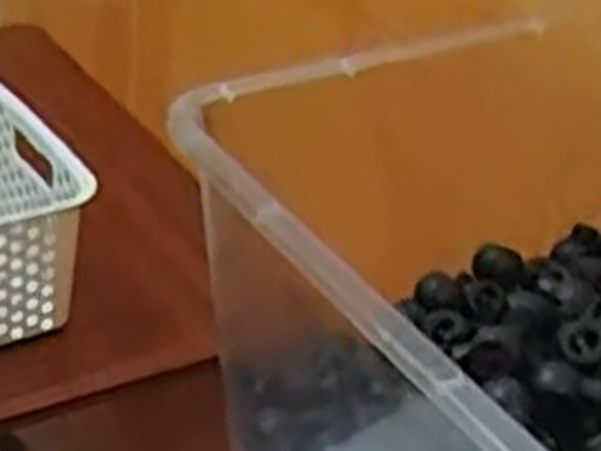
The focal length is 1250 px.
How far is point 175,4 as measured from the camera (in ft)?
4.112

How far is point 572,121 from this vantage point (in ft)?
2.630

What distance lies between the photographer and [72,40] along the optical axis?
131.6 centimetres

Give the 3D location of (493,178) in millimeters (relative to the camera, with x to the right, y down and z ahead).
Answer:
(121, -29, 824)

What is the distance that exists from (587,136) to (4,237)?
0.369 m

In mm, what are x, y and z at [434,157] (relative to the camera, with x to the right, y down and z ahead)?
(83, -42, 808)

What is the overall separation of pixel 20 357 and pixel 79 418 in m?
0.062

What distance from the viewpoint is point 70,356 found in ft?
2.785

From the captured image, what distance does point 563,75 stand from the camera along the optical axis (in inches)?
30.75

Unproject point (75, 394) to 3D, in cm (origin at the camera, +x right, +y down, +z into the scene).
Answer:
(-15.0, 11.3, 82.3)

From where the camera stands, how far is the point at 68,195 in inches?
32.41

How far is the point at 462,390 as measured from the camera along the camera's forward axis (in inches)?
11.18

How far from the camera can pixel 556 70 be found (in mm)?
779

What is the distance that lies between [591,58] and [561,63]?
17 millimetres

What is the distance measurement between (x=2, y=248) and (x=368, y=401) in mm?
437

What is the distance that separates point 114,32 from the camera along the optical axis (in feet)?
4.248

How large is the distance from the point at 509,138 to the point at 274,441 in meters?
0.442
